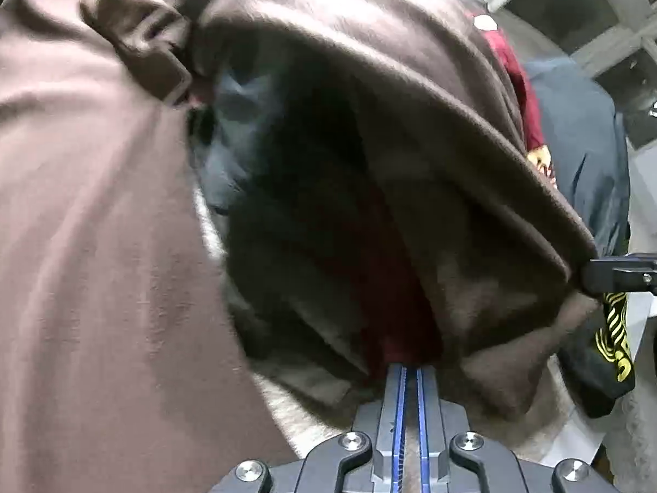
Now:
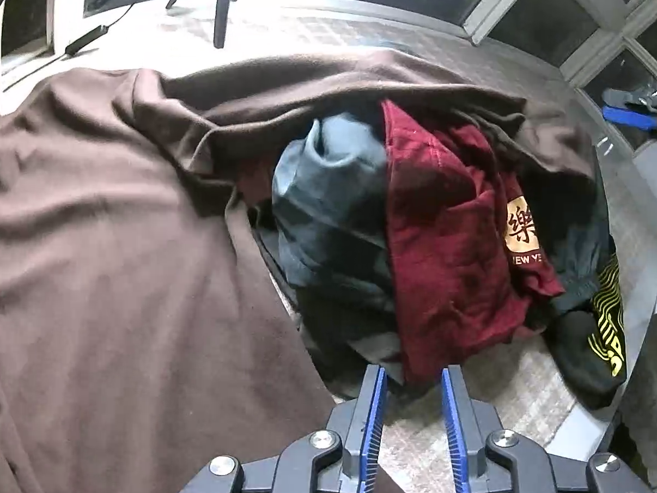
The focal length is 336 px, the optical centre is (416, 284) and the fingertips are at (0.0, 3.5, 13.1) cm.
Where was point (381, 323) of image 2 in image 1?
[338, 284]
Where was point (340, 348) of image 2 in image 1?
[280, 312]
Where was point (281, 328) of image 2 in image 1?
[193, 269]
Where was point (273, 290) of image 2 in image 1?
[194, 217]
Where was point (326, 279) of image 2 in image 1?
[263, 206]
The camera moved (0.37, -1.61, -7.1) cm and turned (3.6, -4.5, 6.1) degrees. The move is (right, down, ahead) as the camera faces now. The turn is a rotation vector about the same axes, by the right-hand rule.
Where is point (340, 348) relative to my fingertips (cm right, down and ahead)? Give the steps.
In image 1: (280, 312)
Lens distortion: too large to triangulate
Depth ≈ 20.0 cm
Right of the camera ≈ -4.7 cm
Down from the camera ≈ 4.0 cm
From the fingertips = (right, down, depth) − fingertips = (-4.7, 4.0, 20.0) − (0.0, 3.5, 13.1) = (-4.7, 0.5, 6.9) cm
If I closed now, would that point be between the fingertips? no
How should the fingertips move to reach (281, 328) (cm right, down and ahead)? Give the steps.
In image 1: (193, 269)
Lens distortion: too large to triangulate
Depth ≈ 18.4 cm
Right of the camera ≈ -7.9 cm
Down from the camera ≈ 2.6 cm
From the fingertips = (right, down, depth) − fingertips = (-7.9, 2.6, 18.4) − (0.0, 3.5, 13.1) = (-7.9, -0.9, 5.3) cm
If I closed now, would that point be between the fingertips? no
